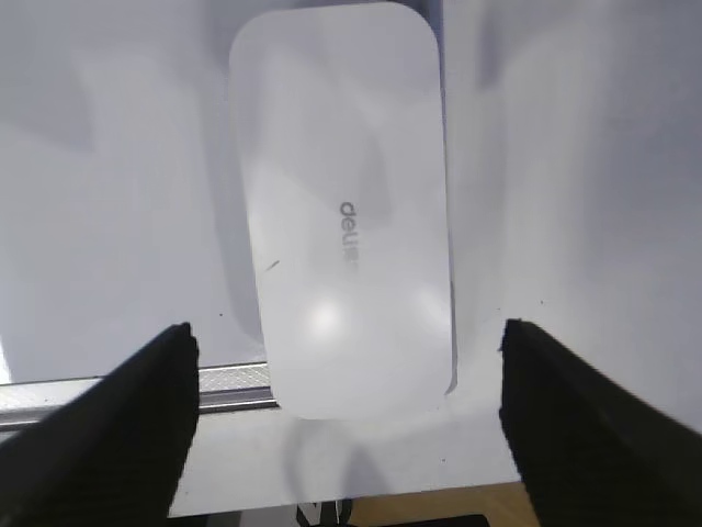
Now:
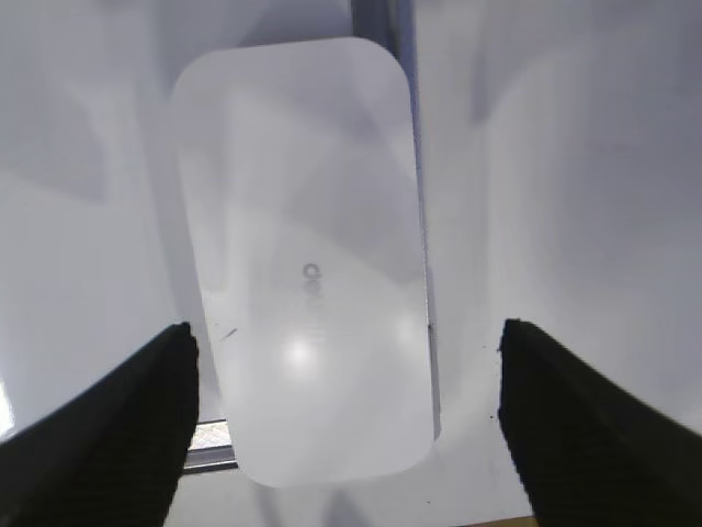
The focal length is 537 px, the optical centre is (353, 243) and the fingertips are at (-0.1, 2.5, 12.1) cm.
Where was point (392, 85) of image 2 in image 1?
[423, 49]
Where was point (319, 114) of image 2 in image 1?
[358, 73]
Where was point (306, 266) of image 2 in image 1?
[343, 204]
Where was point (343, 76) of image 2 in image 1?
[381, 37]
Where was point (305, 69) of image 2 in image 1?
[347, 31]
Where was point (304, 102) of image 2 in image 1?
[345, 61]
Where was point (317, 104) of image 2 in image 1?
[357, 64]
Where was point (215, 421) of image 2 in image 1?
[255, 362]
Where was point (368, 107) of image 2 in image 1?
[401, 66]
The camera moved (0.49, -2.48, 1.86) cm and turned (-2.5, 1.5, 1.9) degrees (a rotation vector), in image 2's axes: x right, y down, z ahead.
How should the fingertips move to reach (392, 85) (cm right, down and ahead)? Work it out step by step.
Match in image 1: (423, 49)
Lens distortion: small
Without the rotation = (423, 49) rotated by (2.5, -1.5, -1.9) degrees = (403, 21)
Shift in y = 21 - 85 = -64 px
Pixels from centre = 21 - 243 = -222 px
Depth = (focal length * move down - pixels from centre * move ahead) / shift = (537 * (-2.48) - (-222) * 1.86) / (-64) = (-1331.76 - (-412.92)) / (-64) = -918.84 / (-64) = 14.4 cm
Right of the camera = (x - centre x) * depth / focal length = (392 - 353) * 14.4 / 537 = 1.0 cm
Down from the camera = (y - centre y) * depth / focal length = (85 - 243) * 14.4 / 537 = -4.2 cm
From the fingertips = (right, down, depth) - fingertips = (1.0, -4.2, 14.4) - (-0.1, 2.5, 12.1) = (1.1, -6.7, 2.3) cm
If I closed now, would that point be between the fingertips? no
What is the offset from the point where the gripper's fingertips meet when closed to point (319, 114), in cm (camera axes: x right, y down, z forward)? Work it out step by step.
Match in image 1: (358, 73)
Lens distortion: small
Without the rotation = (358, 73) rotated by (2.5, -1.5, -1.9) degrees = (338, 47)
Shift in y = 47 - 114 = -67 px
Pixels from centre = 47 - 243 = -196 px
Depth = (focal length * move down - pixels from centre * move ahead) / shift = (537 * (-2.48) - (-196) * 1.86) / (-67) = (-1331.76 - (-364.56)) / (-67) = -967.2 / (-67) = 14.4 cm
Right of the camera = (x - centre x) * depth / focal length = (319 - 353) * 14.4 / 537 = -0.9 cm
Down from the camera = (y - centre y) * depth / focal length = (114 - 243) * 14.4 / 537 = -3.5 cm
From the fingertips = (right, down, depth) - fingertips = (-0.9, -3.5, 14.4) - (-0.1, 2.5, 12.1) = (-0.8, -6.0, 2.3) cm
If I closed now, would that point be between the fingertips? no
